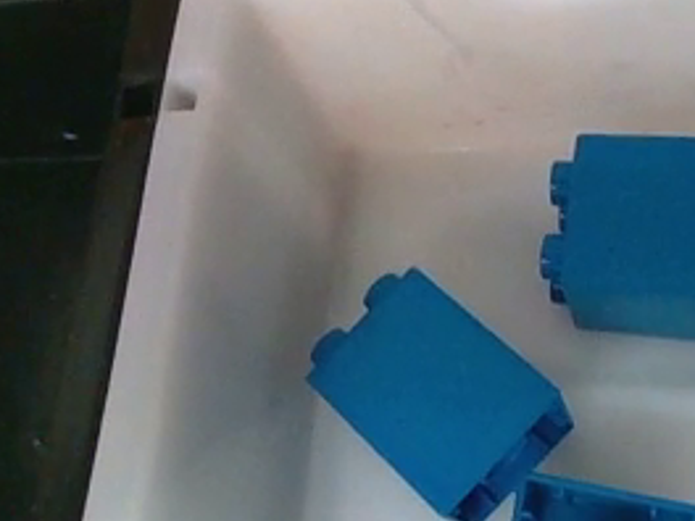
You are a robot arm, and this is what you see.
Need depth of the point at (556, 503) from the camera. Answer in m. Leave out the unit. 0.200
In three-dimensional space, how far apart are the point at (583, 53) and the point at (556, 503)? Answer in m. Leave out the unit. 0.087
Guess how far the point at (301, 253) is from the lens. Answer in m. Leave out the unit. 0.229
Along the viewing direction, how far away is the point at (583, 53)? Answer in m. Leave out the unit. 0.210
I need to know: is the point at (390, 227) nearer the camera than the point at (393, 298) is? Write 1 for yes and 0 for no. 0
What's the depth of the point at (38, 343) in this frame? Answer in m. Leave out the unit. 0.267
